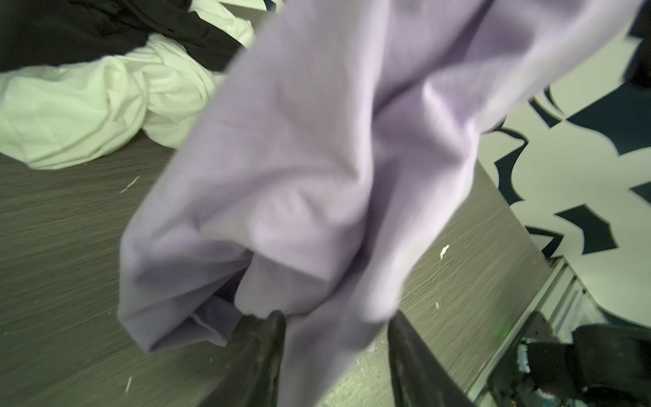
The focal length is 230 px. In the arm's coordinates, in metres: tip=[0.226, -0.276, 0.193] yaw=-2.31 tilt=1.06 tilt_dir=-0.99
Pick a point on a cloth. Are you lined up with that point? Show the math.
Cloth: at (73, 111)
Spot straight below the gripper: (256, 337)
Error right in the picture ~ -0.196 m
Error up in the picture ~ 0.163 m
Picture right, in the arm's axes = (cos(yaw), sin(yaw)) = (cos(-2.31), sin(-2.31)) = (-0.674, -0.739)
Picture up, in the arm's axes = (-sin(yaw), cos(yaw)) = (0.739, -0.674)
Move = error right * picture right + error up * picture up = -0.196 * (-0.674, -0.739) + 0.163 * (0.739, -0.674) = (0.253, 0.035) m
New position = tip + move = (0.226, -0.276) + (0.253, 0.035) = (0.479, -0.241) m
Distance to move = sqrt(0.253**2 + 0.035**2) = 0.255 m
Lined up (within 0.02 m)? 0.255 >= 0.02, so no
